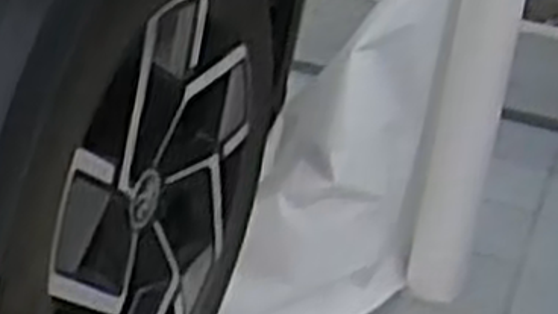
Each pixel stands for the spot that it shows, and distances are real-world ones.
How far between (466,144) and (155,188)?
0.543 meters

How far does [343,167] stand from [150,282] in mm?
384

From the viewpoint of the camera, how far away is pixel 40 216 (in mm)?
1065

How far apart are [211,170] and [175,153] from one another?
99 mm

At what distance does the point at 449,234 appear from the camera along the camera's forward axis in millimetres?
1810

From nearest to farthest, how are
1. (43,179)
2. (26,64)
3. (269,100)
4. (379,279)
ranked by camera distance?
(26,64)
(43,179)
(269,100)
(379,279)

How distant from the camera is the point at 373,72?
1638 millimetres

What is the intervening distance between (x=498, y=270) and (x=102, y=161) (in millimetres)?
862

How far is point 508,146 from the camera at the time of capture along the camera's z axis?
222.1cm

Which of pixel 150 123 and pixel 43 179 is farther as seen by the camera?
pixel 150 123

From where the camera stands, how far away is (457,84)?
1.684 m

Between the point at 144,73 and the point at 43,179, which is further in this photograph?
the point at 144,73

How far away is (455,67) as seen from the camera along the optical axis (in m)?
1.677

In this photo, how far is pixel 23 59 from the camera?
89.9 centimetres

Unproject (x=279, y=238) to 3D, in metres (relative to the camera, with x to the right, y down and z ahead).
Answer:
(0.001, 0.113, 1.658)

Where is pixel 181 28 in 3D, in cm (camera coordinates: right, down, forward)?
(-10.4, -13.7, 126.9)

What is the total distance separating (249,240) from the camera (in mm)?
1665

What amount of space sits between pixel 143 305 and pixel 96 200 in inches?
9.19

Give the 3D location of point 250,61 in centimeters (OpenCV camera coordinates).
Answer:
(-3.5, -11.8, 148.1)

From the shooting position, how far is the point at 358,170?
167.9 cm

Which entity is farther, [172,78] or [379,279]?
[379,279]

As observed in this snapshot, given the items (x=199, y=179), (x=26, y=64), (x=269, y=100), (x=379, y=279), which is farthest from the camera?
(x=379, y=279)

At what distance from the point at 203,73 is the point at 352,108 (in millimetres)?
333
